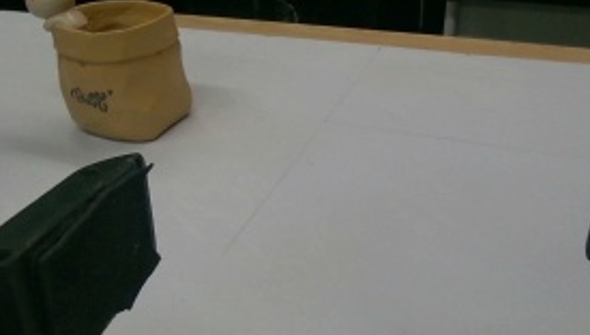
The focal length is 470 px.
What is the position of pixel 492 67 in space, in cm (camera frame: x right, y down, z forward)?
(16.6, -8.4, 37.8)

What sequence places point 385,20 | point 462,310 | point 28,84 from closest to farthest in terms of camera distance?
point 462,310
point 28,84
point 385,20

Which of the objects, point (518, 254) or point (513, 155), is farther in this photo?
point (513, 155)

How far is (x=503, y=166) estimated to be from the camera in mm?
266

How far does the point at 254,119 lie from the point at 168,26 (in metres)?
0.08

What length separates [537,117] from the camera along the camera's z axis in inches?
12.10

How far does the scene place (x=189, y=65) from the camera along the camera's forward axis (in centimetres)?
43.4

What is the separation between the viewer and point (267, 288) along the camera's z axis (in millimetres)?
208

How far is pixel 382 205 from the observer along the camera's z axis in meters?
0.25

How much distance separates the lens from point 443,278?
20.3 centimetres

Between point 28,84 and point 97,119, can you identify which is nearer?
point 97,119

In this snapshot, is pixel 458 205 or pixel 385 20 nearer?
pixel 458 205

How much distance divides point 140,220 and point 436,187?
0.653 ft

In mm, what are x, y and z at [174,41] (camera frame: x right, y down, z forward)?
(-78, -82, 309)

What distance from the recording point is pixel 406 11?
66.06 inches

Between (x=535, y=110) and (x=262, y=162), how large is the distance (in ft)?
0.64

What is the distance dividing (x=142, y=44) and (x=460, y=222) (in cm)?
21.1

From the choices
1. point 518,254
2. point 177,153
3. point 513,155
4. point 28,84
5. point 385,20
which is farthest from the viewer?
point 385,20

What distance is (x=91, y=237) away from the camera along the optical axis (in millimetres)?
74

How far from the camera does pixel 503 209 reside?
0.23 metres

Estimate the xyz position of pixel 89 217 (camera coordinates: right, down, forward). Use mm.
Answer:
(-31, 8, 73)

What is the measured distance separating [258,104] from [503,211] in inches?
7.72

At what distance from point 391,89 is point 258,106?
0.10 metres
